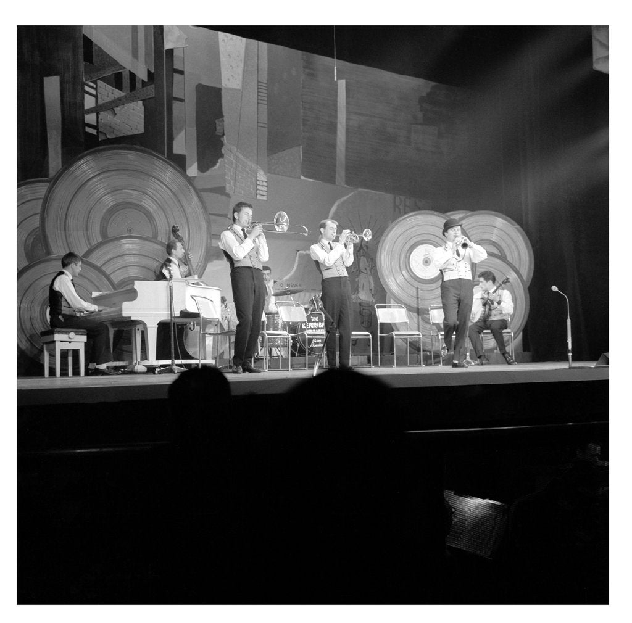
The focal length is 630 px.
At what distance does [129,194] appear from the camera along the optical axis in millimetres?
5516

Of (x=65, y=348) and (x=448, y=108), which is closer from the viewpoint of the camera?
(x=65, y=348)

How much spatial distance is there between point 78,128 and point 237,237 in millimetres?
1737

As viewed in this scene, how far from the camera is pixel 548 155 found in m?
6.18

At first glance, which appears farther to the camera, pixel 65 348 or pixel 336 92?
pixel 336 92

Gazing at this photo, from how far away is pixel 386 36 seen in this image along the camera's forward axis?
580 cm

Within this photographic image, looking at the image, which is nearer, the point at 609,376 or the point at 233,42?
the point at 609,376

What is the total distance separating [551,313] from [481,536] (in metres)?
3.84

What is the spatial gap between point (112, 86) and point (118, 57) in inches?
9.7

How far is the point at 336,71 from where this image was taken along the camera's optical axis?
19.3 ft

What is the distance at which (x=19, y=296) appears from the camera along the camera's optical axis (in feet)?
16.7

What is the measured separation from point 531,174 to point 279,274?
8.95ft

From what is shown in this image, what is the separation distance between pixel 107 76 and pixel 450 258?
3359mm

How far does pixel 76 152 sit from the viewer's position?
5336mm

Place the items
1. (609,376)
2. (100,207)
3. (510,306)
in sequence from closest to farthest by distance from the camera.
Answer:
(609,376)
(100,207)
(510,306)

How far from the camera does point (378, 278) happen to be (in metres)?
6.23

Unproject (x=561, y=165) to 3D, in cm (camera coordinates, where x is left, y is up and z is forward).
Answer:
(-240, 144, 616)

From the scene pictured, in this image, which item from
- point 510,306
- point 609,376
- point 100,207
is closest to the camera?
point 609,376

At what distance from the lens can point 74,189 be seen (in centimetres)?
536

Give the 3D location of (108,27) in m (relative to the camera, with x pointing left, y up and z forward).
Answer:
(1.74, 2.39, 5.30)

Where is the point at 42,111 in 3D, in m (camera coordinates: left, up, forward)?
(2.26, 1.65, 5.21)

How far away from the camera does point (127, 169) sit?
5477mm

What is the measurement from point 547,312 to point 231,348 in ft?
10.8
